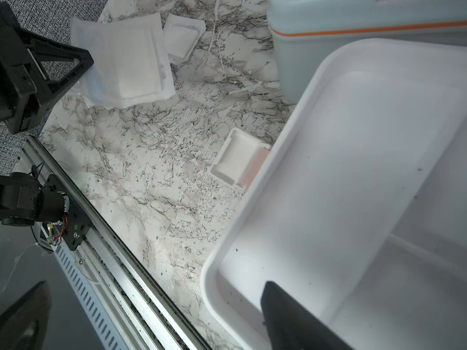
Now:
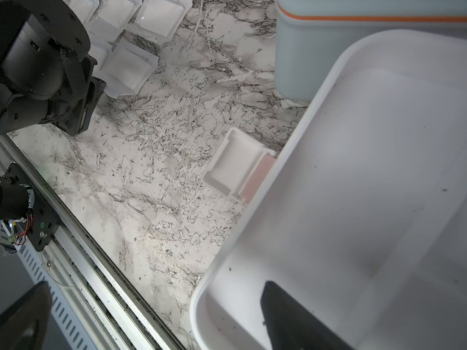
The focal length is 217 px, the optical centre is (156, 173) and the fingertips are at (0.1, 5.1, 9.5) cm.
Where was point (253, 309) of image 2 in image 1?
[257, 284]
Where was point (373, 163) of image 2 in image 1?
[357, 148]
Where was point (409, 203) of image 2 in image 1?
[387, 181]
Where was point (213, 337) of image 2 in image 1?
[224, 310]
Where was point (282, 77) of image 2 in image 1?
[285, 85]
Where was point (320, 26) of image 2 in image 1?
[308, 41]
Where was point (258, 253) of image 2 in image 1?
[260, 234]
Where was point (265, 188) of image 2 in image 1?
[261, 175]
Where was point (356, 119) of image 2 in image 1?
[341, 113]
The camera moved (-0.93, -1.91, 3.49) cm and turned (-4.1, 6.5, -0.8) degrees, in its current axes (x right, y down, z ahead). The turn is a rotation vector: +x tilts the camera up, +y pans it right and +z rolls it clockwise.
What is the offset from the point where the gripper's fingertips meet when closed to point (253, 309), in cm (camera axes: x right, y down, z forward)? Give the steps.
Same point in image 1: (257, 284)
Lens distortion: small
Corrected for the turn = (257, 284) rotated by (4.1, -6.5, 0.8) degrees = (224, 262)
Shift in y = 262 - 309 = -47 px
Pixels from centre = 262 - 173 = 89 px
Depth = (focal length * move down - pixels from centre * move ahead) / shift = (217 * (-1.91) - 89 * 3.49) / (-47) = (-414.47 - 310.61) / (-47) = -725.08 / (-47) = 15.4 cm
Right of the camera: about 6.9 cm
Down from the camera: about 9.0 cm
From the fingertips = (right, down, depth) - fingertips = (6.9, 9.0, 15.4) - (0.1, 5.1, 9.5) = (6.8, 3.9, 5.9) cm
Between the fingers? no
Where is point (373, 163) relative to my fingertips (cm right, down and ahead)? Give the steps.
Same point in image 1: (357, 148)
Lens distortion: small
Corrected for the turn = (357, 148) rotated by (4.1, -6.5, 0.8) degrees = (317, 138)
Shift in x = 317 - 373 = -56 px
Pixels from centre = 317 - 156 = 161 px
Depth = (focal length * move right - pixels from centre * move ahead) / shift = (217 * (-0.93) - 161 * 3.49) / (-56) = (-201.81 - 561.89) / (-56) = -763.7 / (-56) = 13.6 cm
Right of the camera = (x - centre x) * depth / focal length = (373 - 156) * 13.6 / 217 = 13.6 cm
Down from the camera = (y - centre y) * depth / focal length = (163 - 173) * 13.6 / 217 = -0.6 cm
From the fingertips = (right, down, depth) - fingertips = (13.6, -0.6, 13.6) - (0.1, 5.1, 9.5) = (13.5, -5.7, 4.1) cm
Between the fingers? no
